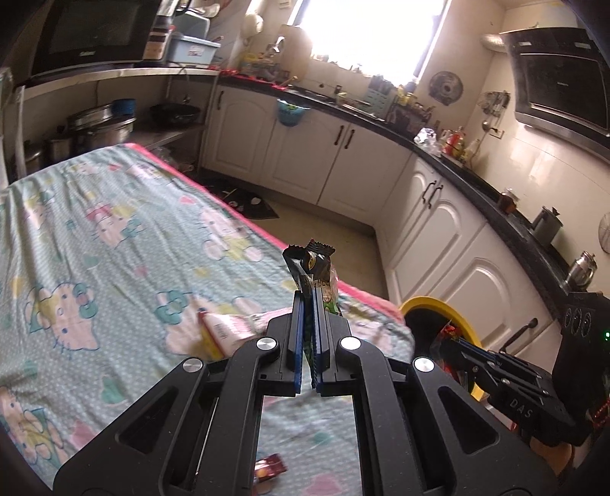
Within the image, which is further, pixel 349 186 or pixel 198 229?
pixel 349 186

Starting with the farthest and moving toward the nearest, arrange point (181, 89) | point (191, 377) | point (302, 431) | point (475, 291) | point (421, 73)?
point (421, 73), point (181, 89), point (475, 291), point (302, 431), point (191, 377)

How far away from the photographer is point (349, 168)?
136.9 centimetres

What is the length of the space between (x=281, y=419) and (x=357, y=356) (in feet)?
0.54

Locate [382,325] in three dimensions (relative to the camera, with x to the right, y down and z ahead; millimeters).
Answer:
(108, 114, 300)

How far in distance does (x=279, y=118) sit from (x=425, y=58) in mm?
1416

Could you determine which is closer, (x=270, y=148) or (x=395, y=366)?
(x=395, y=366)

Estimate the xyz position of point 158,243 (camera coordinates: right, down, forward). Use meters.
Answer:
(-0.194, 0.001, 0.271)

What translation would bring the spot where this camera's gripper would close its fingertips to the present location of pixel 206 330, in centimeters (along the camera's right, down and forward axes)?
(-9.0, 4.5, 6.1)

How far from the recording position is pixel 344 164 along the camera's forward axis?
1.36m

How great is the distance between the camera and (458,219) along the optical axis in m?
0.72

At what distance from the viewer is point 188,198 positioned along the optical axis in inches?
14.33

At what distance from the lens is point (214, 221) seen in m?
0.34

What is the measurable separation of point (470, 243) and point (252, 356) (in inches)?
31.08

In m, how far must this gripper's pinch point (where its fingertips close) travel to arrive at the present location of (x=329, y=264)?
0.03

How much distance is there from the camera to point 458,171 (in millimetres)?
861

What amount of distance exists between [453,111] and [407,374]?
7.058ft

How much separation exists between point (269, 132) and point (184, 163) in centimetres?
53.7

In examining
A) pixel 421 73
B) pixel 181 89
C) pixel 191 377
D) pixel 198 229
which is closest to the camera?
pixel 191 377

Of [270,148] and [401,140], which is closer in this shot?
[401,140]

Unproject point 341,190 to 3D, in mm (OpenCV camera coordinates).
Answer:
(233, -333, 1465)

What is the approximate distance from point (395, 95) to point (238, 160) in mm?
1303

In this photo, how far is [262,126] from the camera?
4.156 feet

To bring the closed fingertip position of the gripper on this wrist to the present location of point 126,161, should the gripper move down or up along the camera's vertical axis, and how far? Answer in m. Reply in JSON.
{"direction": "up", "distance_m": 0.211}

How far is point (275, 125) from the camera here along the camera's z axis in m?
1.26

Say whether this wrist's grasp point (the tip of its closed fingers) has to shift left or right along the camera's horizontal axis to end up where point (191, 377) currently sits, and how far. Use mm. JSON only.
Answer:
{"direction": "left", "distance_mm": 35}

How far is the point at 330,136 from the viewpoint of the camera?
1.26 meters
